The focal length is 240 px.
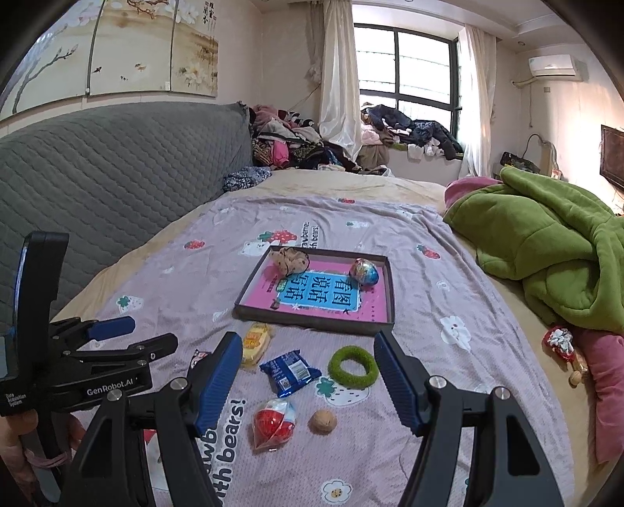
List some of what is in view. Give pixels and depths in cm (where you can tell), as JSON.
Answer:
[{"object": "shallow dark tray", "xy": [312, 318], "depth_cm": 42.4}, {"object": "red-white egg", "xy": [274, 423], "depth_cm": 22.5}, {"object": "green hair ring", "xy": [353, 367]}, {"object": "walnut", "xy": [323, 420], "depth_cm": 25.2}]

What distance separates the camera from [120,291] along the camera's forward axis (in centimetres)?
47.4

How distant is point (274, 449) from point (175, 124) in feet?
4.279

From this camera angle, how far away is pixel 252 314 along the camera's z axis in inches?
17.51

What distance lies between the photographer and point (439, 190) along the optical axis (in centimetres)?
134.2

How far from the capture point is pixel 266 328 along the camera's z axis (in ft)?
1.326

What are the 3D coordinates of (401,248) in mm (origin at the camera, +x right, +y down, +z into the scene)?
(267, -71, 659)

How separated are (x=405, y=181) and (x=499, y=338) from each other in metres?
1.346

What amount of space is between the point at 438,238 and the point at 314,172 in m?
1.162

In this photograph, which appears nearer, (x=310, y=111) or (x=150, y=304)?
(x=150, y=304)

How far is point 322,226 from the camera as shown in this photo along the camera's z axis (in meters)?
0.778

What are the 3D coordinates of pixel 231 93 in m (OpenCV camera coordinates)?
(-0.701, -1.589, 1.601)

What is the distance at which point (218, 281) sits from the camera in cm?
54.4

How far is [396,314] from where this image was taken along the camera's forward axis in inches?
17.95

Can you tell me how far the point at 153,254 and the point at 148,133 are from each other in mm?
568

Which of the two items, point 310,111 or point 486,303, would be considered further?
point 310,111

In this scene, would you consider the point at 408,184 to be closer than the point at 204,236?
No

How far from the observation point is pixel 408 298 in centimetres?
49.1
